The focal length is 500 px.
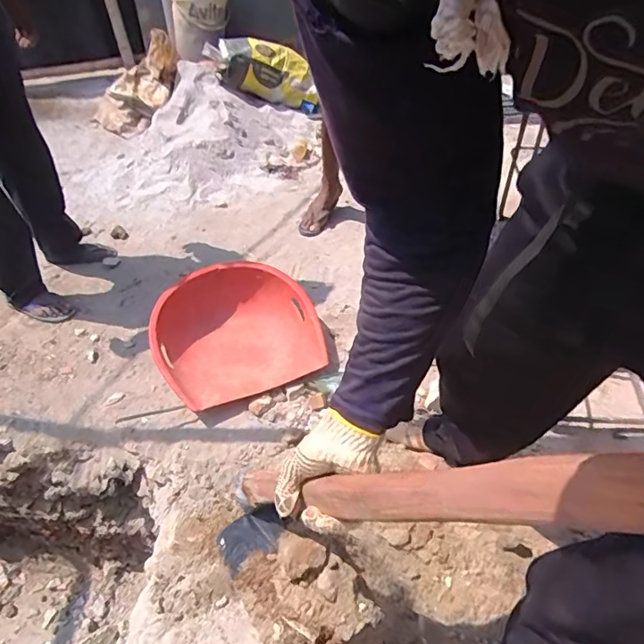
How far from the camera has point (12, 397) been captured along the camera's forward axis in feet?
4.421

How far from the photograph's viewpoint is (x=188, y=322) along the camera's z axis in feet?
4.664

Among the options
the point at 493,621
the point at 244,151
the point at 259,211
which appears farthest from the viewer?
the point at 244,151

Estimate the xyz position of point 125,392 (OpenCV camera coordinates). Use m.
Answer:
(-0.559, 0.200, 1.341)

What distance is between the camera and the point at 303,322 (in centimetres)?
143.2

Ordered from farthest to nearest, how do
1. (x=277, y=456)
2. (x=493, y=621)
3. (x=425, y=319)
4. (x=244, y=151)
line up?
(x=244, y=151) → (x=277, y=456) → (x=493, y=621) → (x=425, y=319)

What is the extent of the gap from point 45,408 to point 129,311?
0.449 meters

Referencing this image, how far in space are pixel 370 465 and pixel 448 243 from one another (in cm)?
22.7

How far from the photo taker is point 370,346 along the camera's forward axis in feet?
1.569

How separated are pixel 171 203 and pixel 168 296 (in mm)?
1028

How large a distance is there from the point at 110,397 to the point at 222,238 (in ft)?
3.080

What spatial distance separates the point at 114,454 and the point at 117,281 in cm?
76.1

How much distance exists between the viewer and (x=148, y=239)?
6.709 feet

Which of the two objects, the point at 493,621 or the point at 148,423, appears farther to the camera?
the point at 148,423

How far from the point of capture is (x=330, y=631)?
1.998 ft

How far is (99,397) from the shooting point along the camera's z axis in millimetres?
1364

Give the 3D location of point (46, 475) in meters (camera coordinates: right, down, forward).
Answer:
(-0.793, 0.442, 1.319)

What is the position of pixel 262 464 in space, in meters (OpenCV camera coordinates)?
(-0.140, 0.330, 1.123)

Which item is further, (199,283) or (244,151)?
(244,151)

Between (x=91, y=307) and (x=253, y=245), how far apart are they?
0.665 meters

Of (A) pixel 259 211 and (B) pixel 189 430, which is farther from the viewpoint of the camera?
(A) pixel 259 211

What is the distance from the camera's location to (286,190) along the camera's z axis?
2311mm

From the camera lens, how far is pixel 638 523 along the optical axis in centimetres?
24.1
